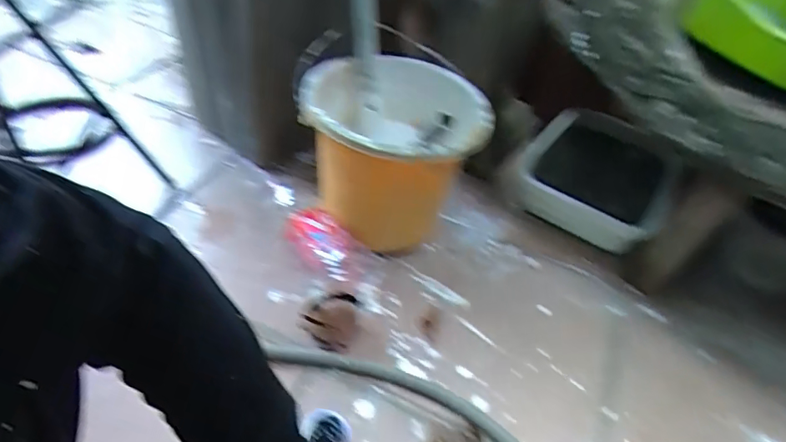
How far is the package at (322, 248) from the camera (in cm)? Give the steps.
Edges: (289, 215), (352, 278)
True size ≈ 15.2 cm
Apparent size = √((352 - 289)² + (278 - 215)²) = 89 px
Focal length ≈ 500 px
Distance from the camera = focal length × true size / apparent size = 500 × 15.2 / 89 = 85.4 cm
